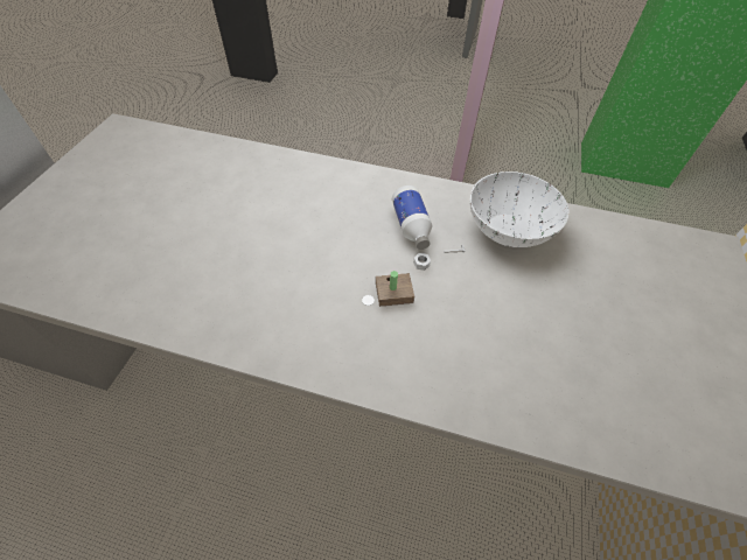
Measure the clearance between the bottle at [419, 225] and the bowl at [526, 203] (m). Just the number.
0.089
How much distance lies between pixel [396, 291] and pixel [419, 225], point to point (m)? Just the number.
0.162
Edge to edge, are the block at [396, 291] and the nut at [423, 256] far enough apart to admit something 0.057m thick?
no
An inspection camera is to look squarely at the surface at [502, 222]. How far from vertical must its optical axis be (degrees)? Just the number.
0
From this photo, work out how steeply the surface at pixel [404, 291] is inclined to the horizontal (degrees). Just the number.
1
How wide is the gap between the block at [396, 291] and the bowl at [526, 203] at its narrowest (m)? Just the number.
0.184
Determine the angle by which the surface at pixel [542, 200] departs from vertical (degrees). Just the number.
31
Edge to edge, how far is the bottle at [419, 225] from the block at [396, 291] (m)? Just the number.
0.068
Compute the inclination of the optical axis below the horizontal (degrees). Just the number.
53
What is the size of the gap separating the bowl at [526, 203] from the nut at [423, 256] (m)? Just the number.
0.125
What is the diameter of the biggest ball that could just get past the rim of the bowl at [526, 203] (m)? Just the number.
0.206
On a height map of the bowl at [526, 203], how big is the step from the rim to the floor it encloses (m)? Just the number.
0.081
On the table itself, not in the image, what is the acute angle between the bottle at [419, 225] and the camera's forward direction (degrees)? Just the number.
13
